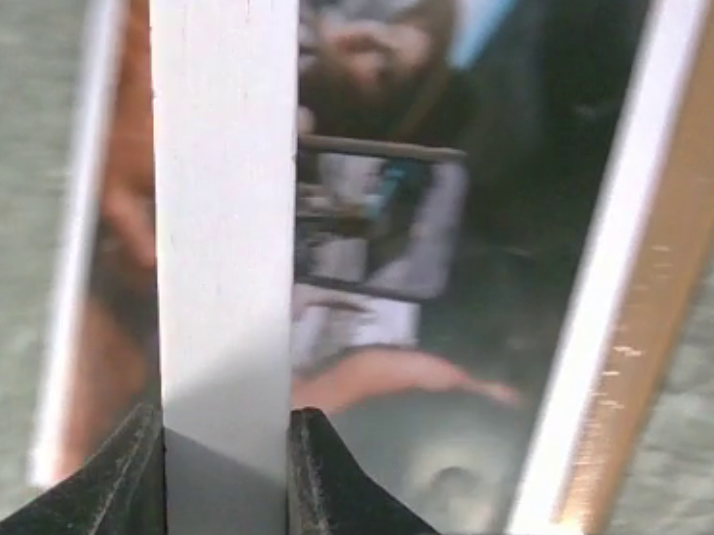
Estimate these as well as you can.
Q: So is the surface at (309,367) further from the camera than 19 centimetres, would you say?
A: Yes
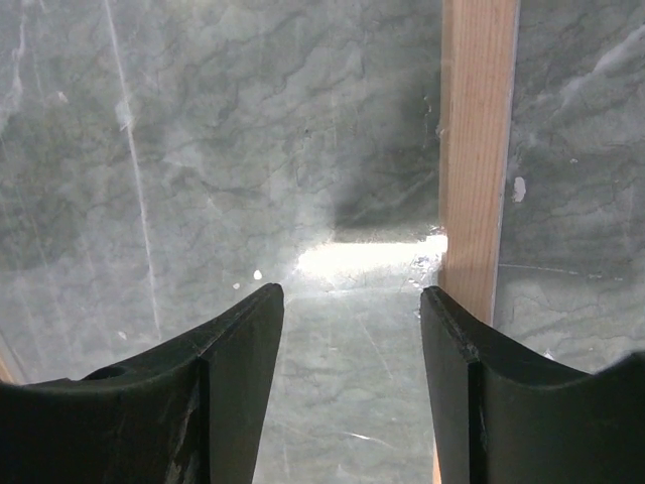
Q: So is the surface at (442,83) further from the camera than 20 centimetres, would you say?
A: No
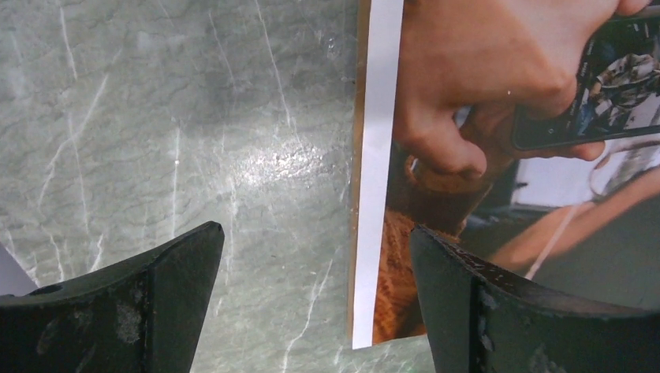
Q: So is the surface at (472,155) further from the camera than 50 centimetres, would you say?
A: No
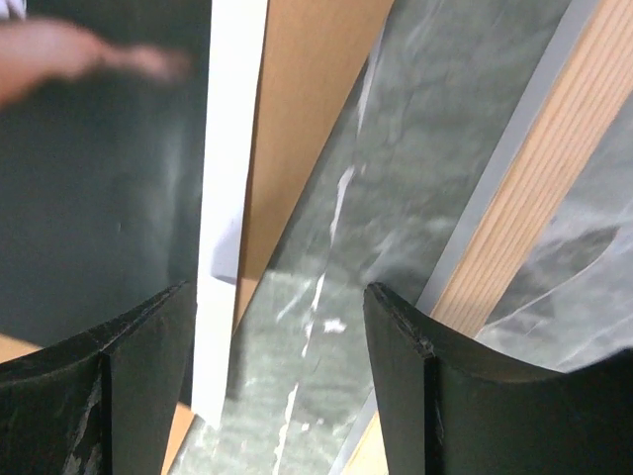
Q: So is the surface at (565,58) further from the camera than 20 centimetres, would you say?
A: No
